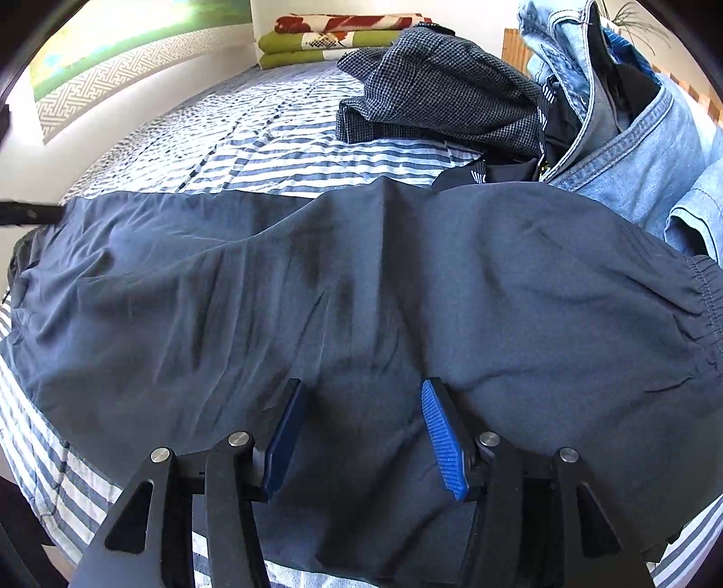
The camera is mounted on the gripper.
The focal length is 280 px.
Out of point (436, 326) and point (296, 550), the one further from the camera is point (436, 326).
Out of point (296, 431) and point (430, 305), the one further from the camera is point (430, 305).
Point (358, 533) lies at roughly 0.082 m from the camera.
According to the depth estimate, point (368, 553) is 0.077 m from the camera.
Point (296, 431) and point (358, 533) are 0.047 m apart.
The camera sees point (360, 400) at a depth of 0.109 m.
